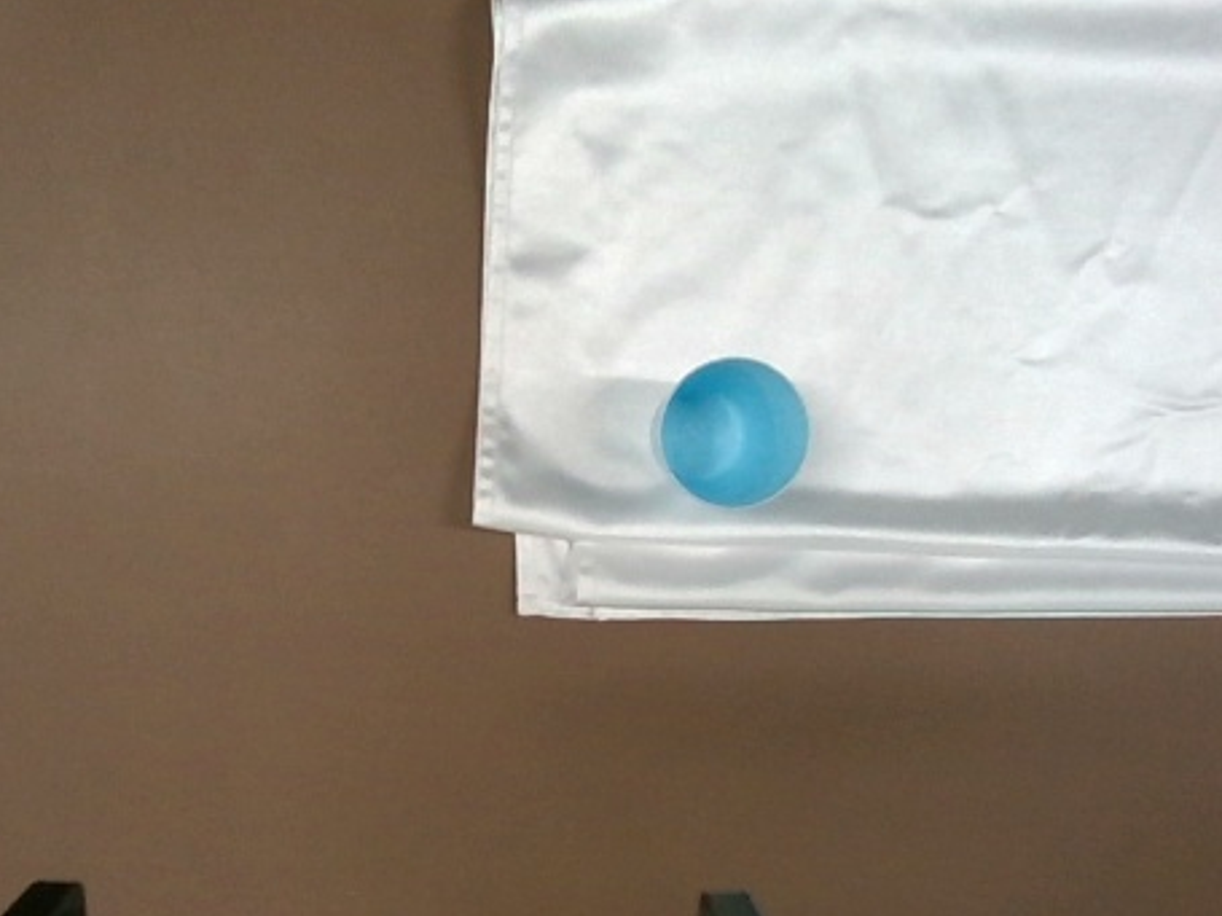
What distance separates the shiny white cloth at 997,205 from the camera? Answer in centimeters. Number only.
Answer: 58.6
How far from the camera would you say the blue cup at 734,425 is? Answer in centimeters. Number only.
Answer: 54.3
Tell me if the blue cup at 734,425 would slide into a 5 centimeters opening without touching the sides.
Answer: No
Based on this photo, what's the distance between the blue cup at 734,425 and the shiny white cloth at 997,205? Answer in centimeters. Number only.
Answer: 21.3
